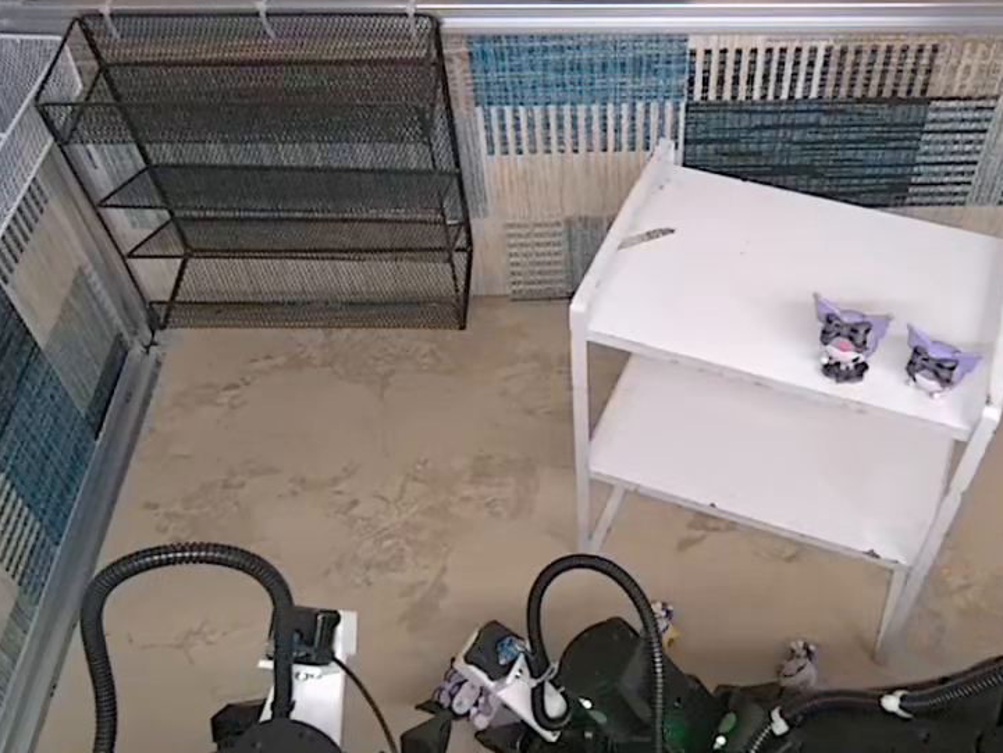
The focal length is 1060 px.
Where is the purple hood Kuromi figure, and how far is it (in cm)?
(931, 366), 68.0 cm
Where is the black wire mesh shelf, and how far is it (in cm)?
(258, 188), 114.0 cm
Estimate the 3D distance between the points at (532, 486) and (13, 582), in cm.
50.2
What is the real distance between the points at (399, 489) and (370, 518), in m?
0.042
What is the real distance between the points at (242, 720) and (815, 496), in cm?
46.8
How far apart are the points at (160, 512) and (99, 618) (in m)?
0.596
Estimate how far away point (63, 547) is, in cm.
109.6
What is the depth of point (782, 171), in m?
1.145
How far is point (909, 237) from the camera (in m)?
0.814
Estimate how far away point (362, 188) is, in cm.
114.7
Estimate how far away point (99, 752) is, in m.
0.536
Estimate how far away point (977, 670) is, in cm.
54.5
